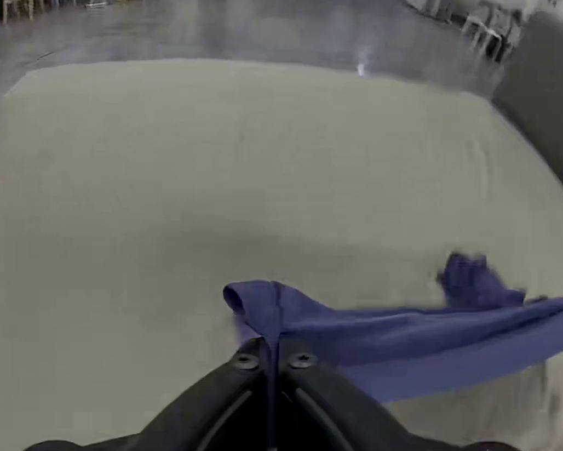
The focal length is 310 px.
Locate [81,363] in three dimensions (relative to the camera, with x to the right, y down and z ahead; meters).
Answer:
(-0.281, 0.203, 0.358)

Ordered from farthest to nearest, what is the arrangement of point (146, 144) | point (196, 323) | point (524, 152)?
point (524, 152), point (146, 144), point (196, 323)

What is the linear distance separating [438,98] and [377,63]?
1.874 meters

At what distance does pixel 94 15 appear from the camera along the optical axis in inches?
107.79

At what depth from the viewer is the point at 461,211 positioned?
2.140ft

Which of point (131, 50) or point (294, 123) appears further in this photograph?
point (131, 50)

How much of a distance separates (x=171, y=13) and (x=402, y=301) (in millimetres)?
3779

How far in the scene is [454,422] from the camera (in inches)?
14.66

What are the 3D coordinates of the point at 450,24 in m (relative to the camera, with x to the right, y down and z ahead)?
(3.542, -4.035, 4.906)

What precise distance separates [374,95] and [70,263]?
969mm

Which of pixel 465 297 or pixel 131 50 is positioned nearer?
pixel 465 297

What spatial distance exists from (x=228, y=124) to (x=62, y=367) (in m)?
0.623

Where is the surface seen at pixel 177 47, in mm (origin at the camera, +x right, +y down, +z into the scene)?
(-852, -1464, 2197)

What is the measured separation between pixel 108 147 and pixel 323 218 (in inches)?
19.85

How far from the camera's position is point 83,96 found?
74.9 cm

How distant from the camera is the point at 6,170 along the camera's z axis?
541 millimetres

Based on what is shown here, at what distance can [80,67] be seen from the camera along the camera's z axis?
86.6 cm

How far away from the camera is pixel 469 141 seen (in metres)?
0.865

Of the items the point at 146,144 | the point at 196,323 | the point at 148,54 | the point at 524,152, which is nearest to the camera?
the point at 196,323

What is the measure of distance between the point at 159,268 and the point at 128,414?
23.0 cm

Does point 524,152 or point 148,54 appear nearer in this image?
point 524,152

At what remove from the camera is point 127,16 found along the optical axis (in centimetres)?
273.9

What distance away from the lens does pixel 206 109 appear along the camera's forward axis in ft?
2.499
